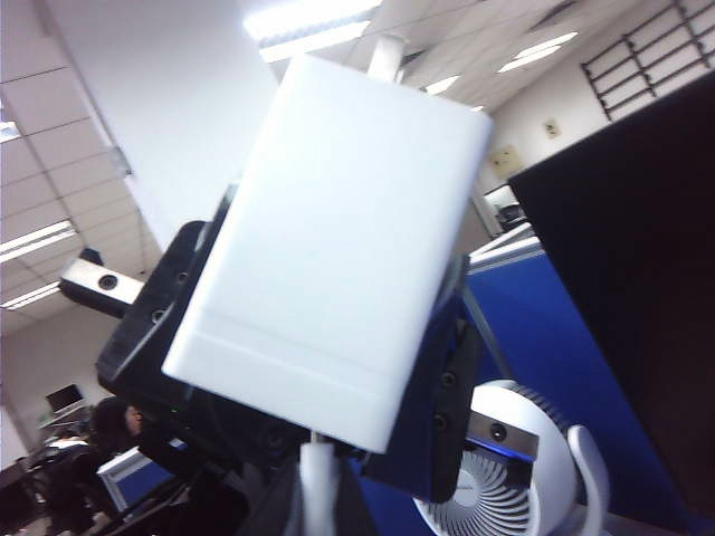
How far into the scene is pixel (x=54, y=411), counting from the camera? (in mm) Maybe 4856 mm.
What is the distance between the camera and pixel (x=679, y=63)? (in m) Maybe 4.518 m.
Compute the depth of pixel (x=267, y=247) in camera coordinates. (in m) Depth: 0.088 m.
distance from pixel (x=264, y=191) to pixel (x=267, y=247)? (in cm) 1.0 cm
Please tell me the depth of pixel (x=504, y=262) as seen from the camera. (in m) That's 0.784 m.
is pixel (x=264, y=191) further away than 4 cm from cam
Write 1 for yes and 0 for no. 1
